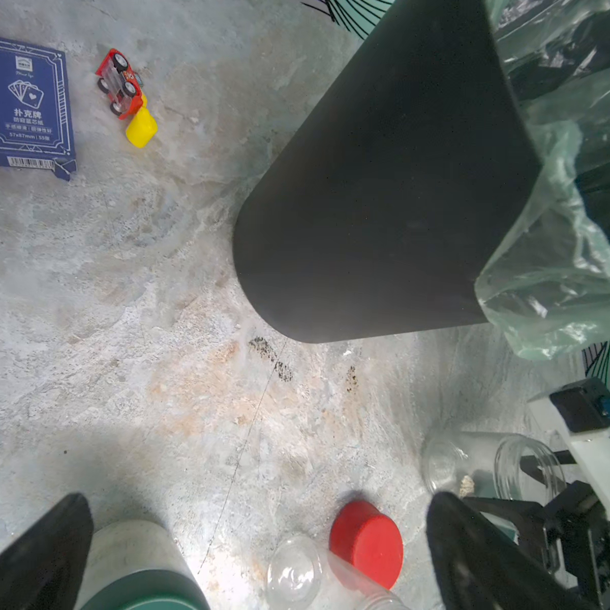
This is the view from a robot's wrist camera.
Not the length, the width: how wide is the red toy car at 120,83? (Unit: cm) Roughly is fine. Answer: roughly 3 centimeters
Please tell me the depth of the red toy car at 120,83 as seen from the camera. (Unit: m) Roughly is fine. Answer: Maybe 0.29 meters.
